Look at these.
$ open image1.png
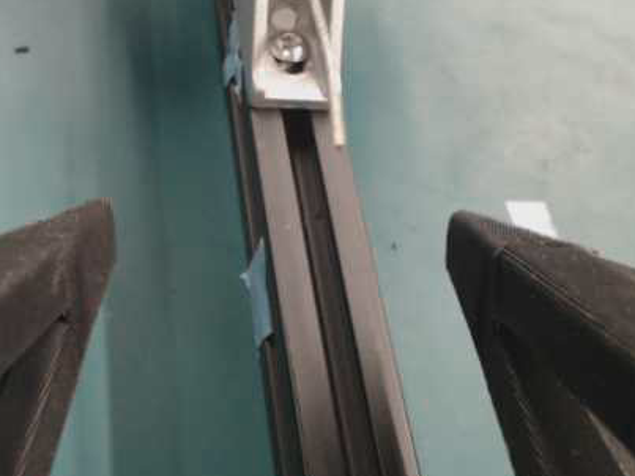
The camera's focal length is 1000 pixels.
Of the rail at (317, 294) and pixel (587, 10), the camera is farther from pixel (587, 10).
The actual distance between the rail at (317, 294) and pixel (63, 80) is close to 9.8 cm.
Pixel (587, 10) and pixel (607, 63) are 2.3 cm apart.
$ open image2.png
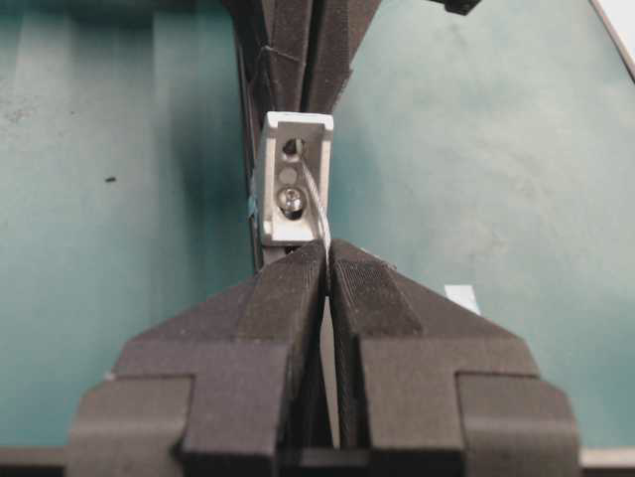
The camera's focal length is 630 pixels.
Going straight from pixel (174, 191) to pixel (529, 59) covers 19.7 cm.
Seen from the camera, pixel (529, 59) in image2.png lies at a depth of 31.9 cm.
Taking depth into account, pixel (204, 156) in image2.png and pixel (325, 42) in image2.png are 8.1 cm apart.
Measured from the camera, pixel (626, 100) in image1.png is 28.9 cm away.
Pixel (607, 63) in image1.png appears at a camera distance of 29.7 cm.
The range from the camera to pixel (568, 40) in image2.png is 33.5 cm.
